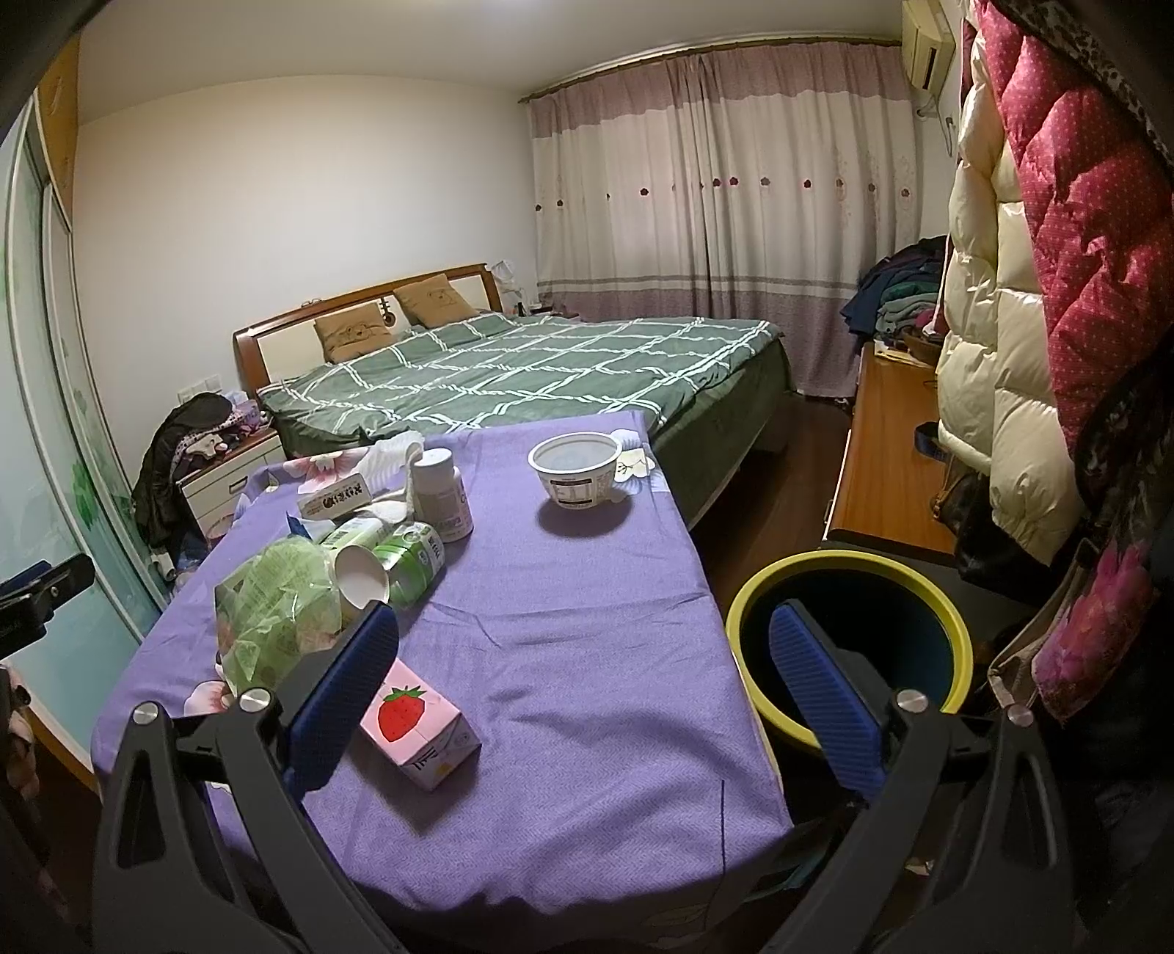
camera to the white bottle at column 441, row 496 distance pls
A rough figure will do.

41 cm

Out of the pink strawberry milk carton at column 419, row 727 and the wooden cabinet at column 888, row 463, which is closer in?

the pink strawberry milk carton

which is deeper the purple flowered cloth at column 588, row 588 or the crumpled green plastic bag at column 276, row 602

the purple flowered cloth

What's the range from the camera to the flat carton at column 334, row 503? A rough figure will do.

38 cm

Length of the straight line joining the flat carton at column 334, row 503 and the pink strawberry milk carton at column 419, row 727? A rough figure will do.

26 cm

